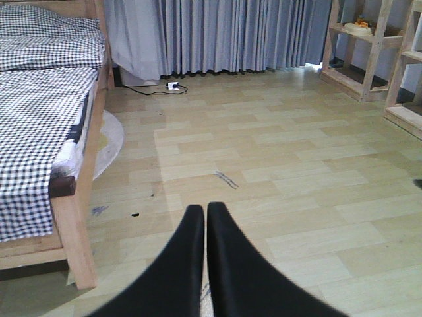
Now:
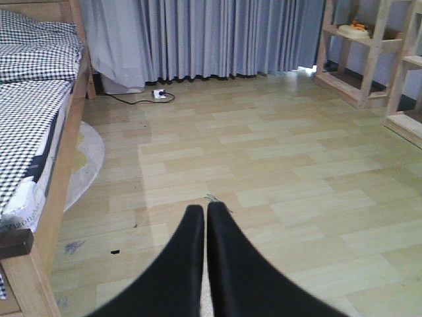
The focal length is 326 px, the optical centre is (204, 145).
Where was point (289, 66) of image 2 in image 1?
[296, 62]
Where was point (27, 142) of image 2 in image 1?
[66, 114]
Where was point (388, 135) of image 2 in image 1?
[387, 125]
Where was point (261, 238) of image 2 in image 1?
[263, 207]
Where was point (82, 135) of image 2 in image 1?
[103, 120]
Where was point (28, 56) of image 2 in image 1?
[60, 46]
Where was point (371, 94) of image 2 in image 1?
[373, 88]
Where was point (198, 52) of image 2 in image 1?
[210, 48]
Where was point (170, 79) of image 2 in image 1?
[183, 73]
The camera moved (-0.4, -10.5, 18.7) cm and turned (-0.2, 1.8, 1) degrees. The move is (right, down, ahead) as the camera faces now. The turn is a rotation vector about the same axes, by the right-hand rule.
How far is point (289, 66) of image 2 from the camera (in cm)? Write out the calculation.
In image 1: (296, 62)
Lens distortion: small
Corrected for the turn = (296, 62) rotated by (0.2, -1.8, -1) degrees = (284, 60)
Parallax in y = 60 − 66 = -6 px, too small to triangulate
Depth by eye ≈ 320.1 cm
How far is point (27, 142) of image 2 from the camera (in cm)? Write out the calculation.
In image 1: (66, 114)
Lens distortion: small
Corrected for the turn = (66, 114) rotated by (0.2, -1.8, -1) degrees = (53, 115)
Parallax in y = 115 − 142 = -27 px
Pixels from centre = 115 − 145 = -30 px
Depth = (focal length × move down − pixels from centre × move ahead) ÷ parallax = (326 × (-10.5) − (-30) × 18.7) ÷ (-27) = (-3423 − (-561)) ÷ (-27) = -2862 ÷ (-27) = 106.0 cm
